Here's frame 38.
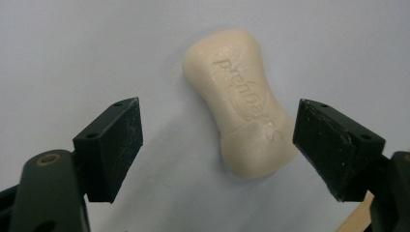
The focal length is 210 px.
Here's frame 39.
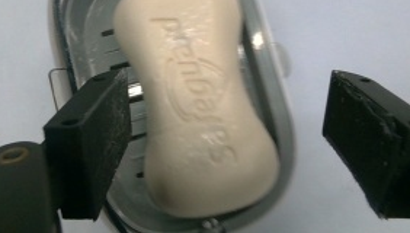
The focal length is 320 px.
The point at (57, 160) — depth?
I'd estimate 0.07 meters.
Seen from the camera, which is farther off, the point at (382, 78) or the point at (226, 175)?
The point at (382, 78) is more distant.
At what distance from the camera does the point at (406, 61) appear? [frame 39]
Looks like 0.18 meters.
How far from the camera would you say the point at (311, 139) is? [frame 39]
Its depth is about 0.18 meters.
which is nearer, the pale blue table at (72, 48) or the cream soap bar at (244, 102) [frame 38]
The cream soap bar is closer.
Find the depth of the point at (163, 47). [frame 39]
That's 0.13 meters.
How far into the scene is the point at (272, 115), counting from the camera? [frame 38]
It's roughly 0.12 meters from the lens.
